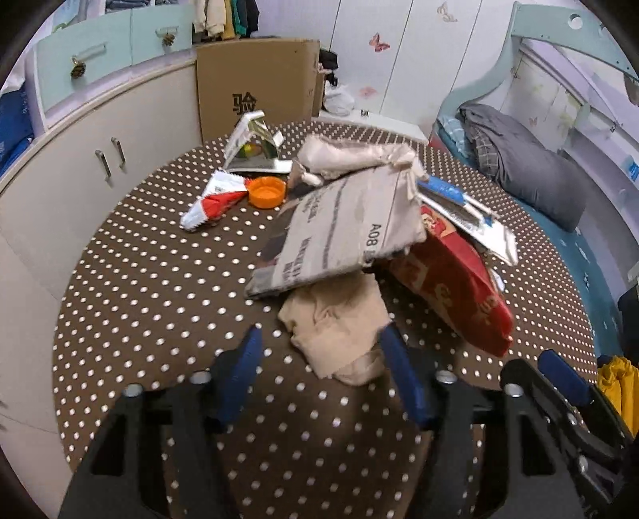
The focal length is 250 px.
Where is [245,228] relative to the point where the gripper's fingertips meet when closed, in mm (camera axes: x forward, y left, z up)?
(42, 56, 63)

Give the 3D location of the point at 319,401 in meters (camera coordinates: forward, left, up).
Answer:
(0.110, 0.001, -0.068)

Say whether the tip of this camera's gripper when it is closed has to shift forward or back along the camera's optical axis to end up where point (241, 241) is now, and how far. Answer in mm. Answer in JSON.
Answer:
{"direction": "forward", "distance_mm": 35}

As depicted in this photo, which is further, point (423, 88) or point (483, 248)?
point (423, 88)

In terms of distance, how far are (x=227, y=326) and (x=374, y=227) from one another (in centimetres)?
9.4

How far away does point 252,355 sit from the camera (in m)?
0.095

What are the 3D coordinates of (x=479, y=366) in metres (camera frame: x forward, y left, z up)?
(0.129, -0.105, -0.066)

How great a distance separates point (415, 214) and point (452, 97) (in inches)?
66.21

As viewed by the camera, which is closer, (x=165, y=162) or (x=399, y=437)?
(x=399, y=437)

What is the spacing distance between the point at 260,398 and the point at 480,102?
183.0 centimetres

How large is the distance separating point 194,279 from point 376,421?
0.445 ft

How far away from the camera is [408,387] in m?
0.074

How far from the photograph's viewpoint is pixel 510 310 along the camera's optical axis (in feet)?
0.522

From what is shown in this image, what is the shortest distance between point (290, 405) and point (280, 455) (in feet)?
0.090

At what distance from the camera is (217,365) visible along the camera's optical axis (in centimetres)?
7.8

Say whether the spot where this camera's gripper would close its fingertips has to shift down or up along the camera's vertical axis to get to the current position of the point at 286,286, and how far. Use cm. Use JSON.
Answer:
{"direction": "up", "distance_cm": 2.6}

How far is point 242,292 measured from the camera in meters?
0.142

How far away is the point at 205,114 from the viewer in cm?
80.1

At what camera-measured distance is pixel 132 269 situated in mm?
138

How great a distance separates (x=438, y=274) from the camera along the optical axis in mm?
118

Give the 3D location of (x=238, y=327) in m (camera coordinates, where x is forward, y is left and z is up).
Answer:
(0.128, 0.046, -0.034)

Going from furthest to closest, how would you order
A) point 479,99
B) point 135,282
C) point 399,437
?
point 479,99, point 135,282, point 399,437

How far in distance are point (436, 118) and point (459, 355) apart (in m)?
1.684

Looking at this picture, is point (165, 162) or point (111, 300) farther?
point (165, 162)

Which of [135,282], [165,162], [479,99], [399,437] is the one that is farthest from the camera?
[479,99]

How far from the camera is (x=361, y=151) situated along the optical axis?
0.144 meters

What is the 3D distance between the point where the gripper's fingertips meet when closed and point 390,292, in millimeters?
55
